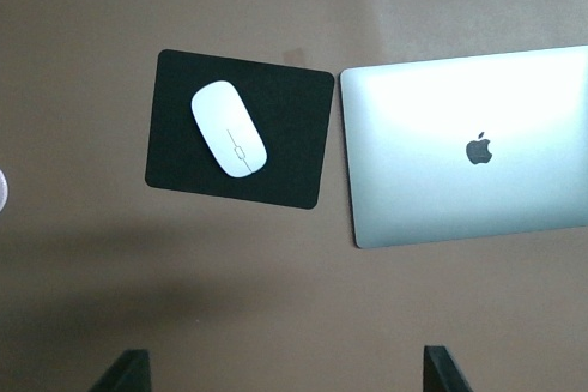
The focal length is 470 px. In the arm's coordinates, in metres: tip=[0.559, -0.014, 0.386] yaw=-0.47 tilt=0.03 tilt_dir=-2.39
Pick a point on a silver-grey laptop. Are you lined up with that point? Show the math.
Silver-grey laptop: pixel (478, 146)
Going straight down, the gripper lands at: (313, 196)
Gap right in the picture ≈ 0.193 m
Gap up in the picture ≈ 0.055 m
Picture right, in the arm's axes = (cos(yaw), sin(yaw)) = (cos(-0.47), sin(-0.47)) = (0.892, -0.453)
Picture up, in the arm's axes = (-sin(yaw), cos(yaw)) = (0.453, 0.892)
Move = gap right × picture right + gap up × picture up = 0.193 × (0.892, -0.453) + 0.055 × (0.453, 0.892) = (0.197, -0.038) m
Target = tip + move = (0.559, -0.014) + (0.197, -0.038) = (0.756, -0.052) m
Length of the move = √(0.197² + (-0.038)²) = 0.201 m
Lined up (within 0.02 m)? 0.201 ≥ 0.02, so no
